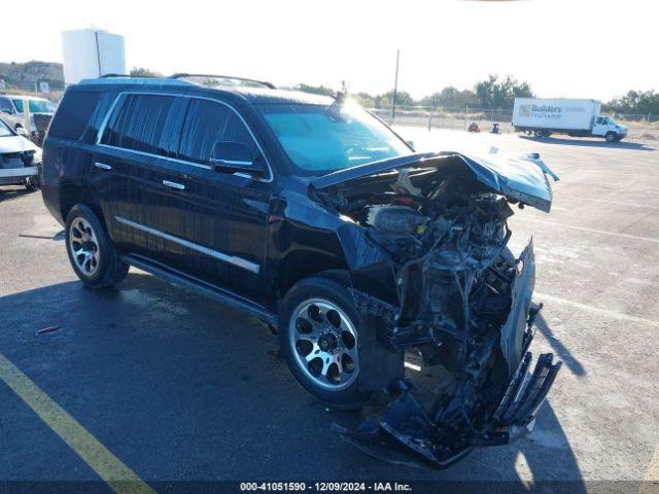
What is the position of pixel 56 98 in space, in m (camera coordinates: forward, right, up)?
(47.44, -24.53, 13.35)

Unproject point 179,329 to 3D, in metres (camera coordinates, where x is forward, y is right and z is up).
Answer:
(4.71, -1.33, -0.74)

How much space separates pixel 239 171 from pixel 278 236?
59 centimetres

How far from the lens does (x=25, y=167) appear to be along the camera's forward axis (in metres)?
10.6

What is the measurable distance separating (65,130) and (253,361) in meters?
3.40

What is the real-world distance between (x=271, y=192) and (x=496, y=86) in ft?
244

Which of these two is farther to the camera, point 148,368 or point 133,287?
point 133,287

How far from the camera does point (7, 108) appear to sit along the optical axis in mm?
18297

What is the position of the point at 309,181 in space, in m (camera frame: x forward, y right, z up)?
(3.66, -0.14, 0.45)

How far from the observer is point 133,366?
13.3ft

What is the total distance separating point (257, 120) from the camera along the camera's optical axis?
399 centimetres

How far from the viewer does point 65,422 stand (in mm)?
3344

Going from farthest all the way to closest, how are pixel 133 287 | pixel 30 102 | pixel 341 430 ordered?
pixel 30 102
pixel 133 287
pixel 341 430

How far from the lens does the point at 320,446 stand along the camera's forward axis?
127 inches

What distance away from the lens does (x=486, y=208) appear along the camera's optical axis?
11.9 feet

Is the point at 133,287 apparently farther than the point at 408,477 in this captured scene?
Yes

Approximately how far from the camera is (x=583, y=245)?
804cm

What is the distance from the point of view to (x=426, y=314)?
10.6ft

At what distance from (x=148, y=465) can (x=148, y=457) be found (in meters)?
0.07

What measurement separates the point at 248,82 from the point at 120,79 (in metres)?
1.39

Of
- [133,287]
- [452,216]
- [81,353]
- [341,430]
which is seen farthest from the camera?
[133,287]

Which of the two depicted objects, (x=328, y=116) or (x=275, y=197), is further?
(x=328, y=116)

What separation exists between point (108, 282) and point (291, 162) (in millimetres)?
2743
